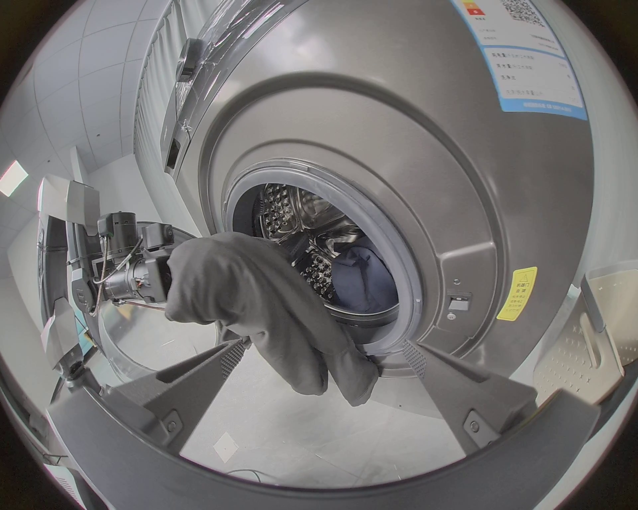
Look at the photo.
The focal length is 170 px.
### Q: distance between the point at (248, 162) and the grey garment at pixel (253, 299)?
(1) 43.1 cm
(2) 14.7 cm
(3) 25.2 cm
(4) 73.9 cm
2

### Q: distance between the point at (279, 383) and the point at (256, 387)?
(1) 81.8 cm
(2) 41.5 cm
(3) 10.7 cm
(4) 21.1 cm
3

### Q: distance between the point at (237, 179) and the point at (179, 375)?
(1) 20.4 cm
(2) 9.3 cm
1

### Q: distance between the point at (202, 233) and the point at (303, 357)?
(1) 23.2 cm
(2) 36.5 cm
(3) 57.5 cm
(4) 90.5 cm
2

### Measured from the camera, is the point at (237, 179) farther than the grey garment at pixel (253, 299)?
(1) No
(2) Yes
2

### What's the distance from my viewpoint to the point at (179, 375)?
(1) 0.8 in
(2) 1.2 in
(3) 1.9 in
3

